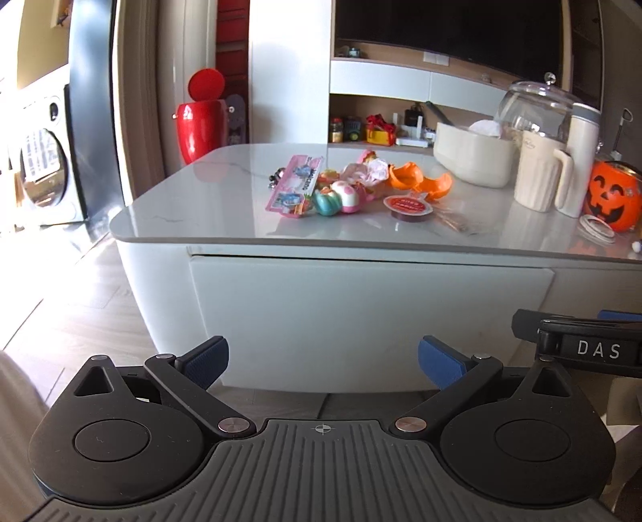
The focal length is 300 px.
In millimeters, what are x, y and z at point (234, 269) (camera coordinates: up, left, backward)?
(-5, 90, -303)

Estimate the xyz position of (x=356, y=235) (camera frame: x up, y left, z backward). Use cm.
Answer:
(2.9, -3.6, -30.3)

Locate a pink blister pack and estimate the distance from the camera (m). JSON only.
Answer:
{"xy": [295, 187], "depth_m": 0.344}

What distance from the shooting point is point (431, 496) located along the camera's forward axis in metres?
0.038

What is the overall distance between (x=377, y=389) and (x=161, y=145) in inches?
63.97

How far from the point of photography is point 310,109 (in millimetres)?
1482

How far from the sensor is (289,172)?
1.197 ft

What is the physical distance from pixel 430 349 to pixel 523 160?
0.473 meters

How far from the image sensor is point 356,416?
0.524m

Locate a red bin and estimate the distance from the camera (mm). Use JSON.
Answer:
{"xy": [199, 125], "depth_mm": 1170}

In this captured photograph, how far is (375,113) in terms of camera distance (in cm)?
170.7

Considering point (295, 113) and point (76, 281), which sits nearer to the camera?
point (76, 281)

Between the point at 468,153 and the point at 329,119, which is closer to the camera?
the point at 468,153

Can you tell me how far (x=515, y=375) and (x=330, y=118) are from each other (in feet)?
5.743

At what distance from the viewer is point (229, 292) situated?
0.319 meters

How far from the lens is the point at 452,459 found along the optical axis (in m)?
0.047

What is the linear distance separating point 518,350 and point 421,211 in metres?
0.277

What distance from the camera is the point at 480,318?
1.109ft

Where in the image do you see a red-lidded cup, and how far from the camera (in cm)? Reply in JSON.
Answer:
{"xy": [409, 207], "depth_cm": 34.1}

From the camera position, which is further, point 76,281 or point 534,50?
point 534,50

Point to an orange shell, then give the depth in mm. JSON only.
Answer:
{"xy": [419, 181], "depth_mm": 404}
